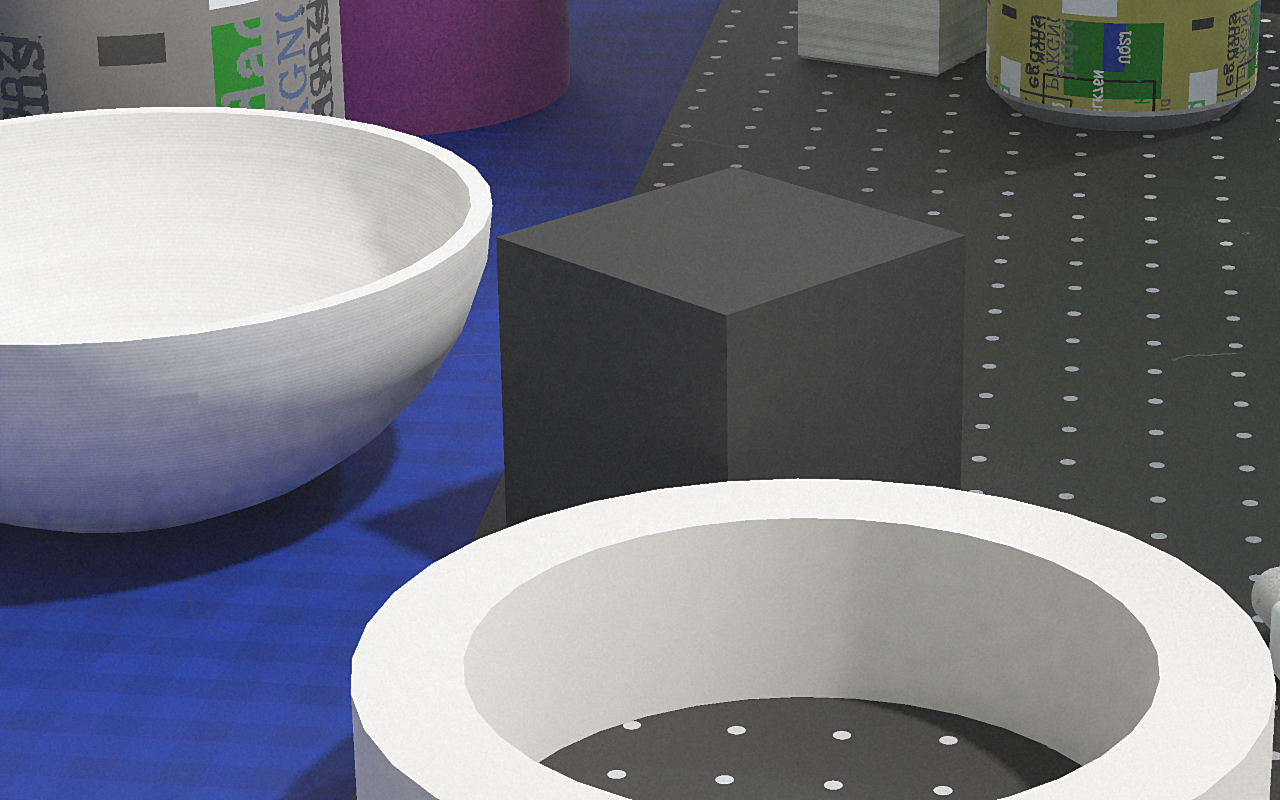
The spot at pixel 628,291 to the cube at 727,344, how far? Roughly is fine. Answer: Close to 2cm.
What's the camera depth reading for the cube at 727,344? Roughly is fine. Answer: The camera is 40cm from the cube at 727,344.
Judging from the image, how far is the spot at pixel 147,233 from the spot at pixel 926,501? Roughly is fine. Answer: Roughly 16cm in a straight line.
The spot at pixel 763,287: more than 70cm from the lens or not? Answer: no
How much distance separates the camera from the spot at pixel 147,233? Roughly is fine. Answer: It's roughly 51cm from the lens.
